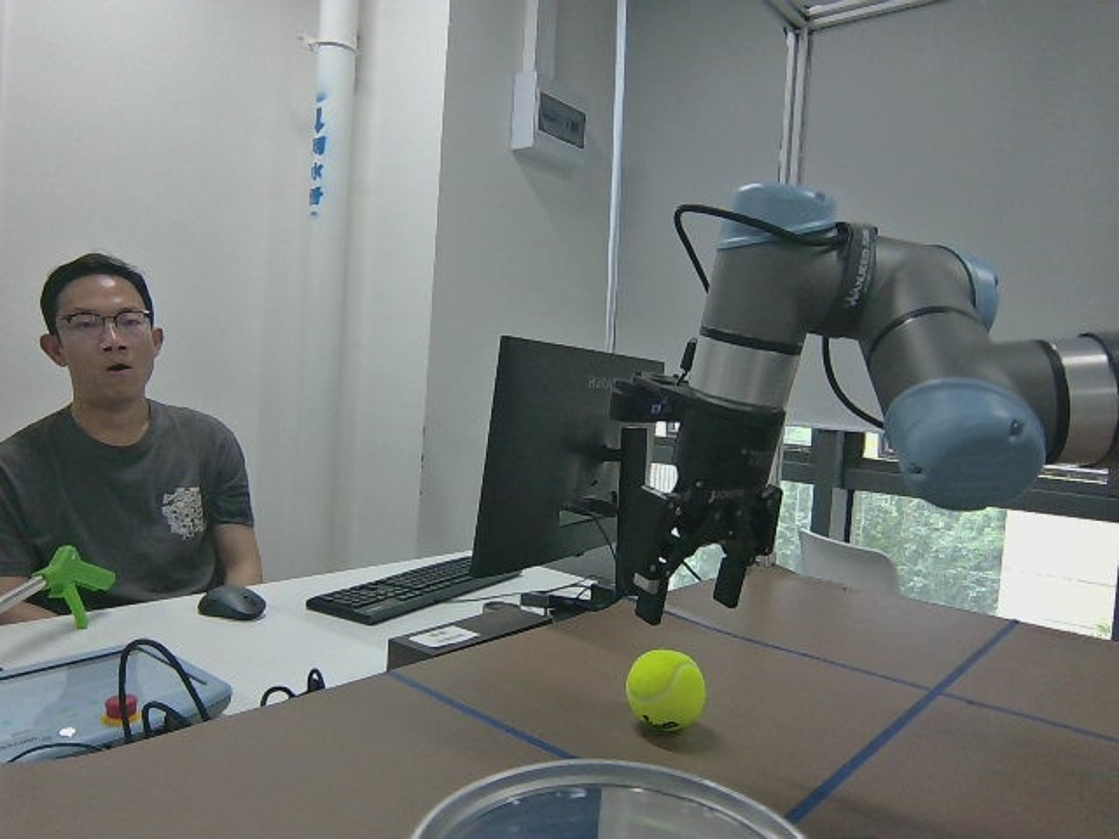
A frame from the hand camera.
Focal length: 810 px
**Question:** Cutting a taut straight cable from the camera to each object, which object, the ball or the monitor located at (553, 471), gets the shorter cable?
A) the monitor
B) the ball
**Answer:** B

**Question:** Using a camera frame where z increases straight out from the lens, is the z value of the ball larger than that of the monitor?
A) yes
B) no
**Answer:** B

